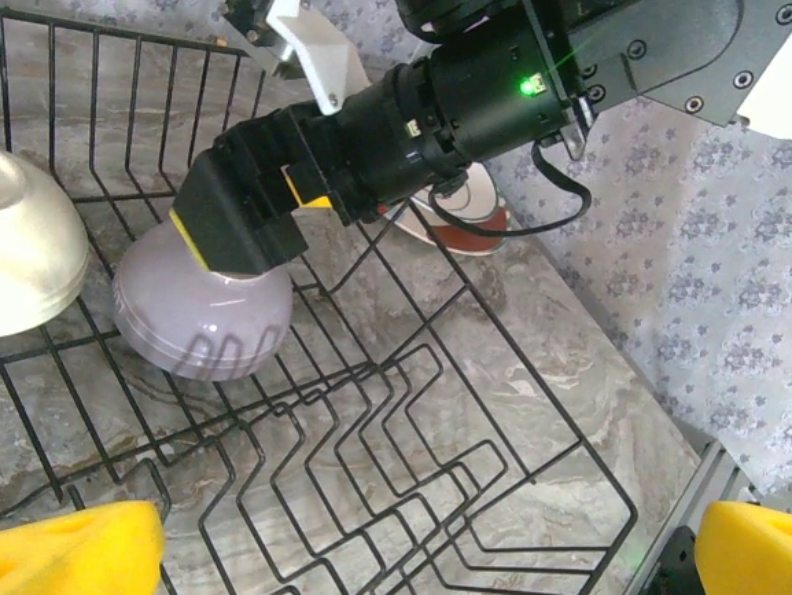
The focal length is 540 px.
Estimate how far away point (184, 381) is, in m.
0.36
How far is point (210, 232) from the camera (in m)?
0.26
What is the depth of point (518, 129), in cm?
23.9
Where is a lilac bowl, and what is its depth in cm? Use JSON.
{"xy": [210, 331], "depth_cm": 31.6}
